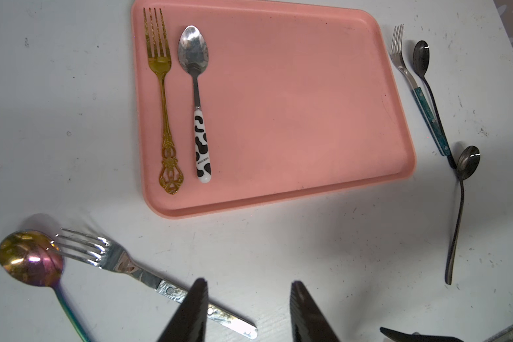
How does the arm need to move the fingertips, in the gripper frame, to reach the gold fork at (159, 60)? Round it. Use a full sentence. Reaching the gold fork at (159, 60) means the fingers travel 11 cm left, 7 cm up and 23 cm forward.
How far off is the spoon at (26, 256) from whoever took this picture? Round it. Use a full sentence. Along the camera's viewing axis, the spoon at (26, 256) is 19 cm out.
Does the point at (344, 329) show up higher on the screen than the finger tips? No.
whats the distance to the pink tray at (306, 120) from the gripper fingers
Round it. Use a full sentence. From the fingertips, the distance to the pink tray comes to 25 cm.
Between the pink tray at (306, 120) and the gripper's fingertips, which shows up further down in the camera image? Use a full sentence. The gripper's fingertips are further down in the camera image.
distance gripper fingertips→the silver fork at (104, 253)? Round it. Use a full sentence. Distance from the claw tips to the silver fork at (104, 253) is estimated at 20 cm.
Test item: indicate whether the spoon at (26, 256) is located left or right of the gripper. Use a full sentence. Measured against the claw, the spoon at (26, 256) lies left.
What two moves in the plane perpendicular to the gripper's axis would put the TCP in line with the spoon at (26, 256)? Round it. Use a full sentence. To center the spoon at (26, 256) on the tool axis, the gripper moves 19 cm left and 6 cm down.
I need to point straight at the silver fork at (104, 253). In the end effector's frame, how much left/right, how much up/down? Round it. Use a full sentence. The alignment correction needed for the silver fork at (104, 253) in the tool frame is 15 cm left and 9 cm down.
